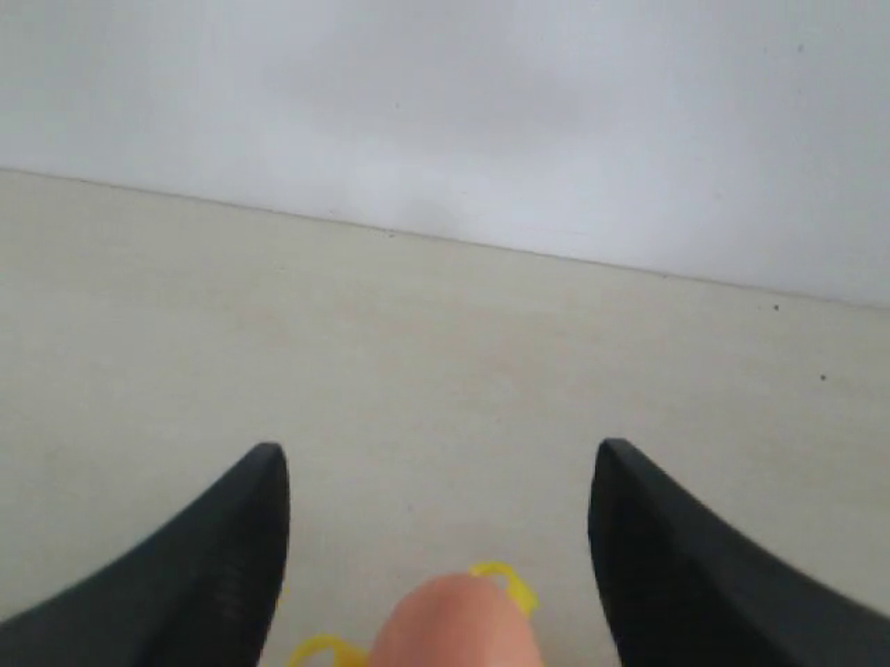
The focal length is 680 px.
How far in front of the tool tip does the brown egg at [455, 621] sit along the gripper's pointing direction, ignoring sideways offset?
Around 1.4 centimeters to go.

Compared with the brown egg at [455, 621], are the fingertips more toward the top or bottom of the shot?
The fingertips are closer to the top edge than the brown egg at [455, 621].

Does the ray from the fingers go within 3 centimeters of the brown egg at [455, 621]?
Nope

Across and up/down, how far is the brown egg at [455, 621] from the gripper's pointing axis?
Go 0.3 centimeters right and 4.4 centimeters down.

